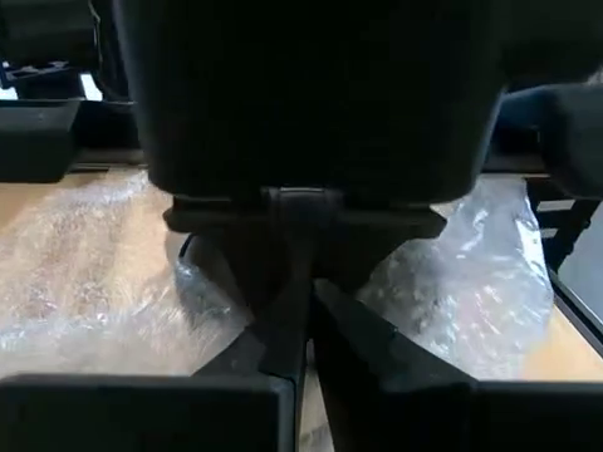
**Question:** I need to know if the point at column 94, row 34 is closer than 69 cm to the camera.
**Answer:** Yes

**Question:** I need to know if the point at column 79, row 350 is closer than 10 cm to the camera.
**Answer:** No

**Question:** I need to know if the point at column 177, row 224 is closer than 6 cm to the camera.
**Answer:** No

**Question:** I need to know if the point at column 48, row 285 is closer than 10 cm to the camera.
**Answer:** No

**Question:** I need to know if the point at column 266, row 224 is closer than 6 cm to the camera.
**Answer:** No

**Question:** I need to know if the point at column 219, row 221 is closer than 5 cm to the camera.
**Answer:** No

